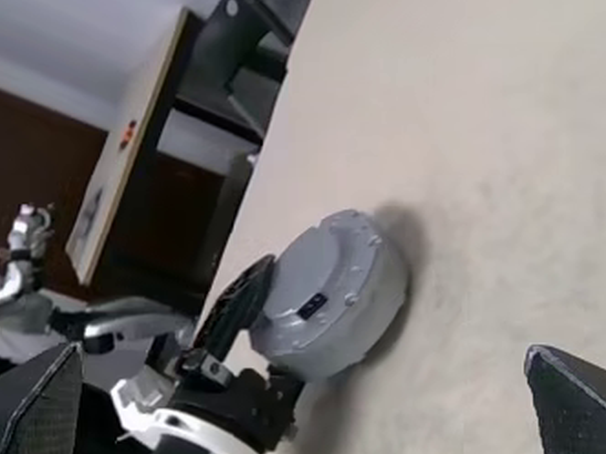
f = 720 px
<question>The point at (563, 371) closer than 0.08 meters to the lens?</question>
<answer>nope</answer>
<question>Can you tell me which is farther away, the point at (219, 354) or the point at (449, 312)? Reply in plain English.</question>
<answer>Checking the point at (219, 354) against the point at (449, 312), the farther from the camera turns out to be the point at (219, 354).</answer>
<question>Depth reading at the point at (488, 391)? Reply in plain English.</question>
<answer>In this image, the depth of the point at (488, 391) is roughly 0.258 meters.</answer>
<question>In this picture, how far from the camera is the point at (491, 159)? Reply in plain English.</question>
<answer>The z-distance from the camera to the point at (491, 159) is 0.308 meters.</answer>
